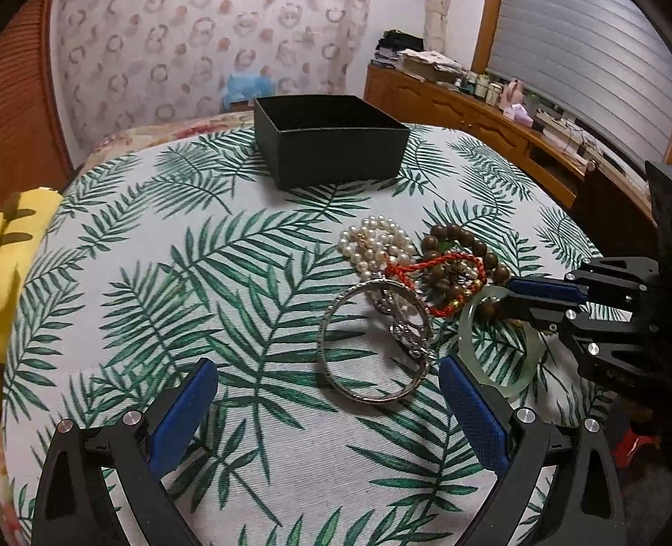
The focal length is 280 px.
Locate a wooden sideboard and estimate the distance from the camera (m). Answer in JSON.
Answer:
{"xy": [485, 110], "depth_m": 1.107}

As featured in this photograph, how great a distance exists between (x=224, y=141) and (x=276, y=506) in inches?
13.91

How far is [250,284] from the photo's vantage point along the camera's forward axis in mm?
163

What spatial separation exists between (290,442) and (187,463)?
0.05m

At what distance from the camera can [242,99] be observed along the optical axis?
1564 millimetres

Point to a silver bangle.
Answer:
(365, 339)

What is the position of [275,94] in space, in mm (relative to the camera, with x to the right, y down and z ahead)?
(-447, -1357, 1728)

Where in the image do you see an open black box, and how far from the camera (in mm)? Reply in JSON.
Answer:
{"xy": [329, 138], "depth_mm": 205}

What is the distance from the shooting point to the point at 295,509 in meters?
0.09

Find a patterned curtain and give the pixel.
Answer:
(194, 44)

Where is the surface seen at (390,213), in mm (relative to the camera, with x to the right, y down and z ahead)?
(46, -51, 228)

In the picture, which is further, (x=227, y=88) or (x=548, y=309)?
(x=227, y=88)

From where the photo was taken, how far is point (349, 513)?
86 mm

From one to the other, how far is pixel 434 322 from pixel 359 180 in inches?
6.22

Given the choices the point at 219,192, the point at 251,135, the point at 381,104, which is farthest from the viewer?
the point at 381,104

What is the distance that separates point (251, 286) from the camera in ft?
0.53

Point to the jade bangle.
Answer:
(495, 343)

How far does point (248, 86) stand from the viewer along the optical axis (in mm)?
1566

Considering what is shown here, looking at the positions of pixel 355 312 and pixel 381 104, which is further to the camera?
pixel 381 104

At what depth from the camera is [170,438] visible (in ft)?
0.20

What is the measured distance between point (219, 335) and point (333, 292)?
0.07 metres

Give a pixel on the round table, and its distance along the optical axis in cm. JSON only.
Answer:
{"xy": [150, 290], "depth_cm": 14.8}

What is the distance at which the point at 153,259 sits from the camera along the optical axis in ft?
0.54
